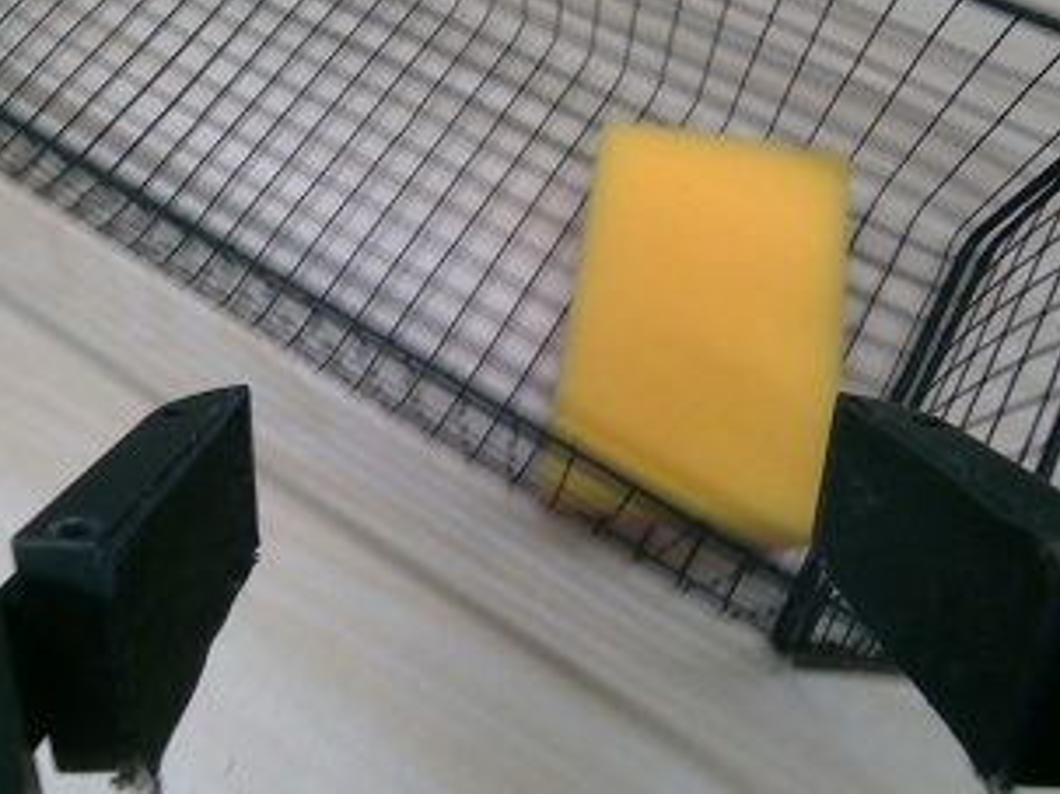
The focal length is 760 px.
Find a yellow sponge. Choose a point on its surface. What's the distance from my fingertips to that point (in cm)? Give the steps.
Where the fingertips would meet: pixel (520, 432), depth ≈ 11.2 cm
Yellow sponge: pixel (694, 390), depth ≈ 18.9 cm
Ahead = object depth − fingertip depth = 18.9 − 11.2 = 7.7 cm
Right of the fingertips ≈ 5.0 cm
Down from the fingertips ≈ -0.5 cm
Total distance = √(ahead² + right² + down²) = √(7.7² + 5.0² + (-0.5)²) = 9.2 cm
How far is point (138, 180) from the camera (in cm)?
25.4
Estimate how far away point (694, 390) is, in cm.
18.9
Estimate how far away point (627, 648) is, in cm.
19.7
